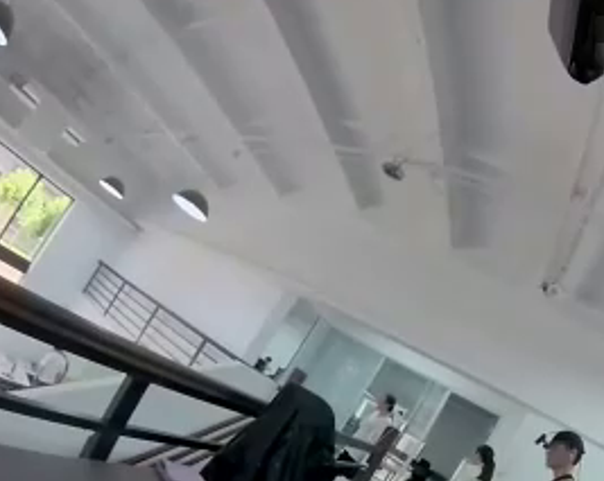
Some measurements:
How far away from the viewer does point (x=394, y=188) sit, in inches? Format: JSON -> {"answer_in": 164.5}
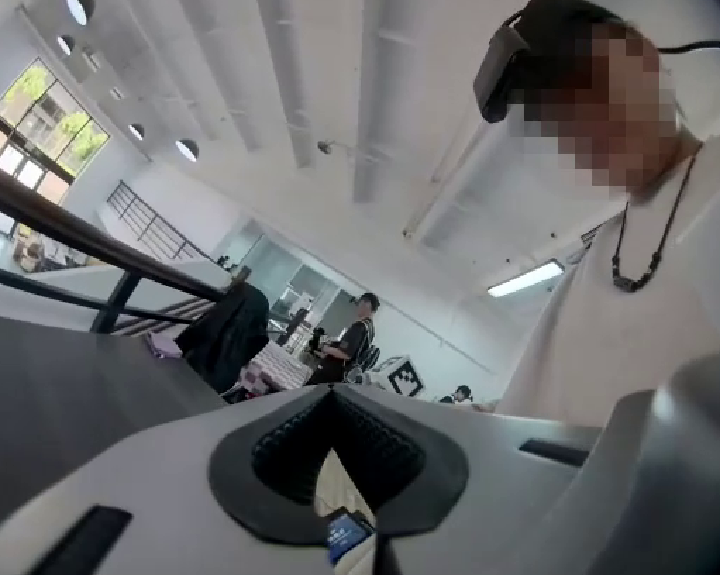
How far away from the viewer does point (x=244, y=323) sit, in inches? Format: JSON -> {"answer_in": 38.9}
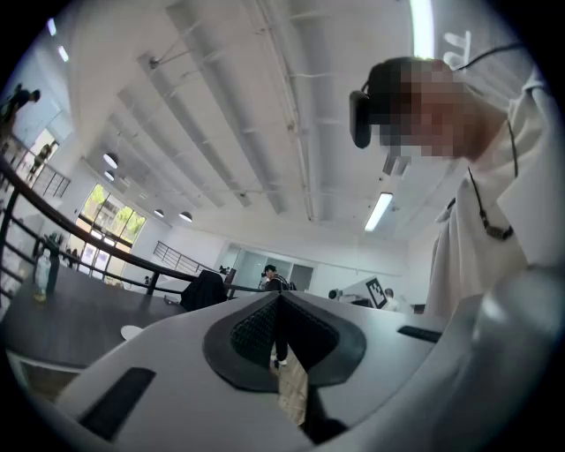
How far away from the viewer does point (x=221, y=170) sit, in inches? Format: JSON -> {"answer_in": 142.1}
